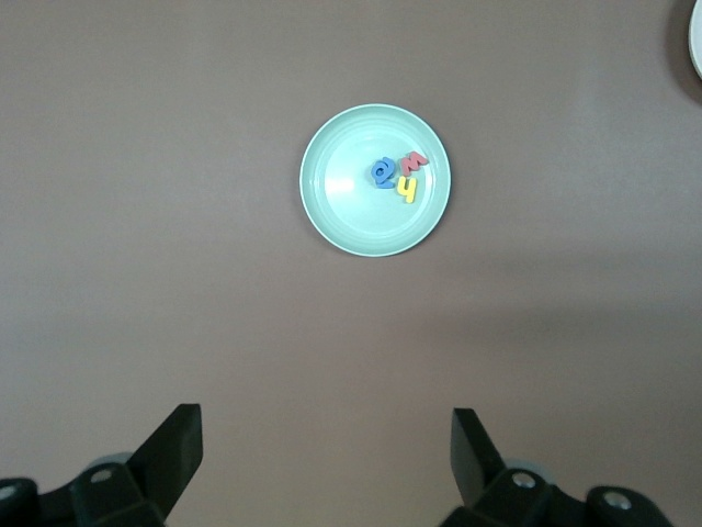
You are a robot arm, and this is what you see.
| jaw tip to the green plate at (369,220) distance (cm) | 44 |
